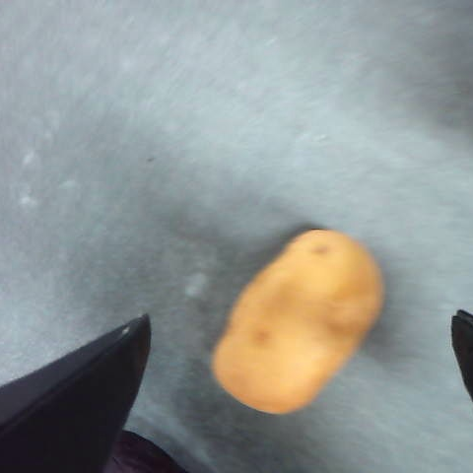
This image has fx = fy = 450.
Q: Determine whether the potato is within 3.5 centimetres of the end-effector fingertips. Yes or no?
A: No
